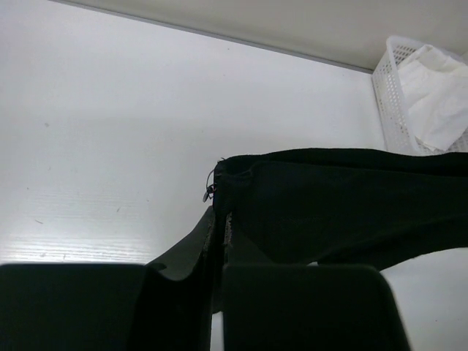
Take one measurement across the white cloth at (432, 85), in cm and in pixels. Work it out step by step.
True size ≈ 26.5 cm
Endpoints: (432, 46), (432, 149)
Apparent size = 149 - 46 = 103 px
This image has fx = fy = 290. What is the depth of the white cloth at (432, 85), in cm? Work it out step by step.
Distance from the camera = focal length · true size / apparent size = 290 · 26.5 / 103 = 74.6 cm
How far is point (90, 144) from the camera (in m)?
0.505
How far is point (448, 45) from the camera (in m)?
0.748
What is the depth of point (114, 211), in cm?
47.9
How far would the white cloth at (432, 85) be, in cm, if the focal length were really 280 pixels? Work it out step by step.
Distance from the camera = focal length · true size / apparent size = 280 · 26.5 / 103 = 72.0 cm
